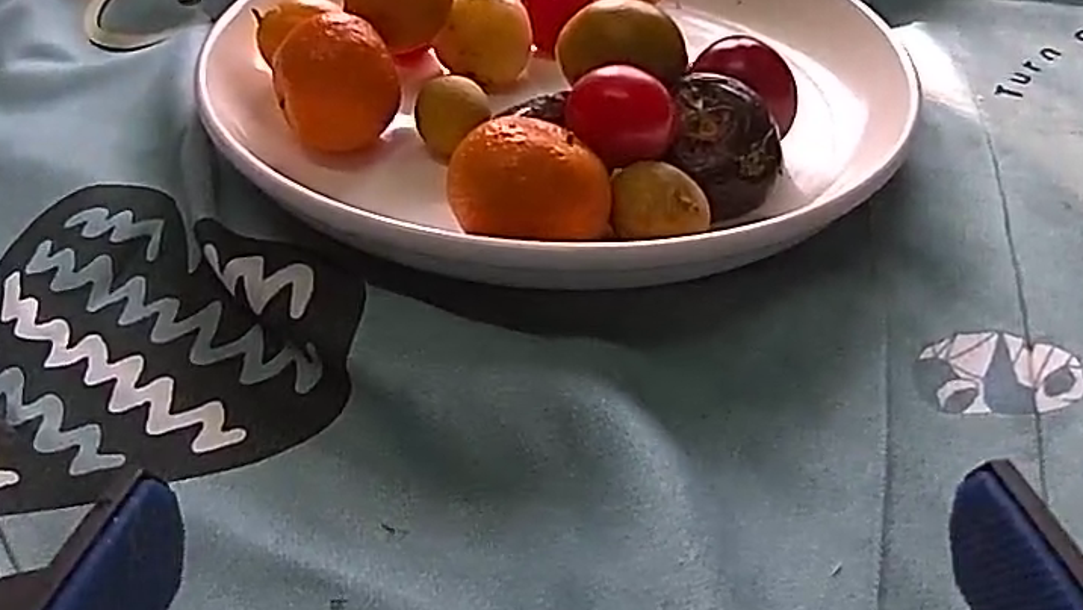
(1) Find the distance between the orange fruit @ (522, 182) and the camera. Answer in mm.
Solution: 232 mm
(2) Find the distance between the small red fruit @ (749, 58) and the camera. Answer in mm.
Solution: 299 mm
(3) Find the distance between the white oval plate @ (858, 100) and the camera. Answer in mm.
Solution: 326 mm
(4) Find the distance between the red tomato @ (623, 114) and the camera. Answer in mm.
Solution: 254 mm
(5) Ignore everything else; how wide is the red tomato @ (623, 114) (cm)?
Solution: 3.0 cm
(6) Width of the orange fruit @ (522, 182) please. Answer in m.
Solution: 0.043 m
